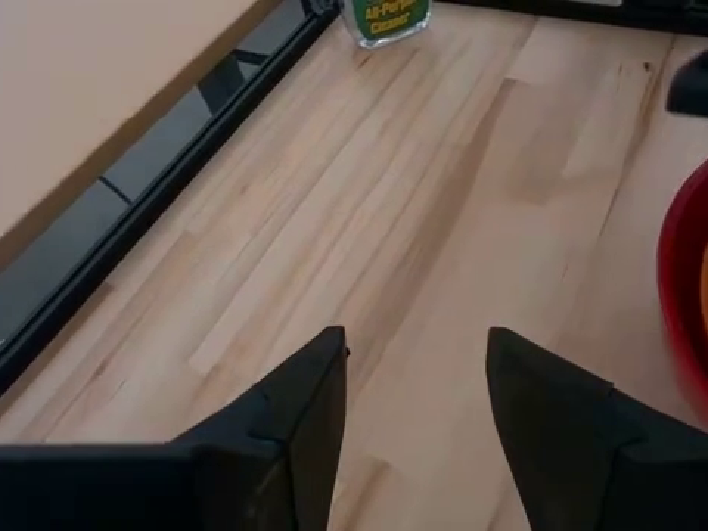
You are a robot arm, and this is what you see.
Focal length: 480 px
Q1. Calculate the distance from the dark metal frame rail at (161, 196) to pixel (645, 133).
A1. 47.8 cm

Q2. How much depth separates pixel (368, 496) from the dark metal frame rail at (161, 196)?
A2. 18.6 cm

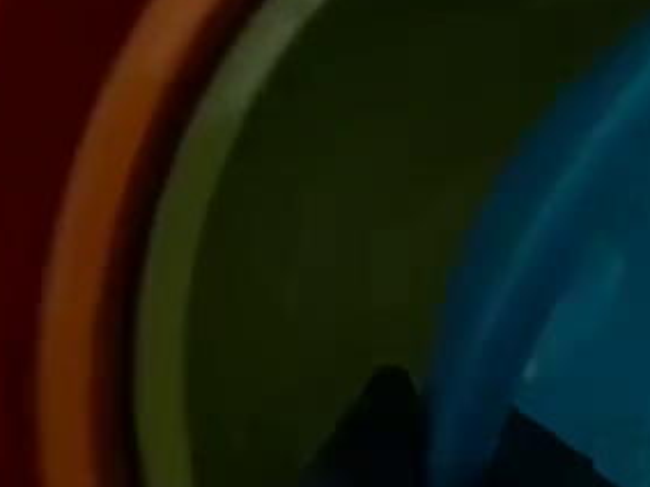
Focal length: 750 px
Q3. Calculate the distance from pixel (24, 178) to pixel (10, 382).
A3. 2.7 cm

